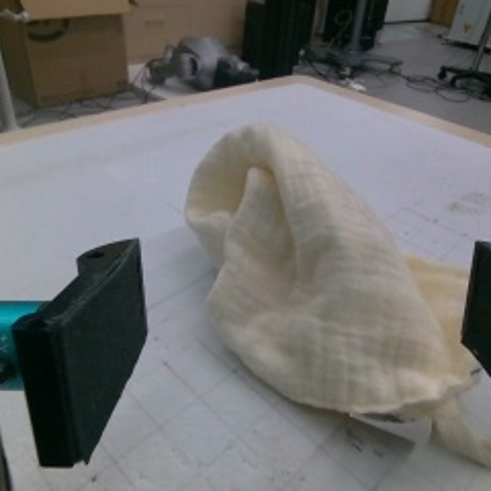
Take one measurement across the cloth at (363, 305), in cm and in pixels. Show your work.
Actual size ≈ 7.7 cm
Edges: (290, 399), (404, 254)
Apparent size = √((404 - 290)² + (399 - 254)²) = 184 px
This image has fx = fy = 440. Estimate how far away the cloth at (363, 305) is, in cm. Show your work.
Distance = focal length × actual size / apparent size = 440 × 7.7 / 184 = 18.4 cm
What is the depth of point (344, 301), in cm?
17.5
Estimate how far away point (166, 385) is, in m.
0.19
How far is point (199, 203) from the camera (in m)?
0.24
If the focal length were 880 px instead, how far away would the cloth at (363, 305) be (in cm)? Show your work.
Distance = focal length × actual size / apparent size = 880 × 7.7 / 184 = 36.8 cm
